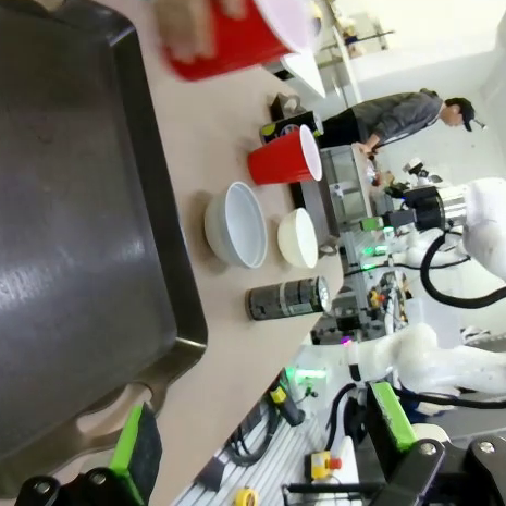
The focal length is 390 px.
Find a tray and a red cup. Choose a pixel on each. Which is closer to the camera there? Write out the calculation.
Tray: at (50, 296), depth: about 28.9 cm
Red cup: at (289, 160), depth: about 57.8 cm
Comparison: 28.9 < 57.8
Closer to the camera: tray
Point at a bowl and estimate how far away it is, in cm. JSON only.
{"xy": [221, 223], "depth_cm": 45.7}
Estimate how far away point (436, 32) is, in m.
2.96
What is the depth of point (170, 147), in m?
0.46
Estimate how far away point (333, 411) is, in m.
1.11
